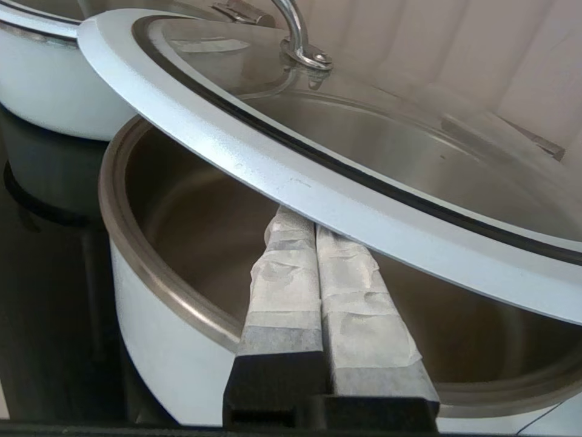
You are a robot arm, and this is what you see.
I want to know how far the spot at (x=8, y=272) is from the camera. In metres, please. About 0.276 metres
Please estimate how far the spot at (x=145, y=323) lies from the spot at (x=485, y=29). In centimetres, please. About 41.1 centimetres
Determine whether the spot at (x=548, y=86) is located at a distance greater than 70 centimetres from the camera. No
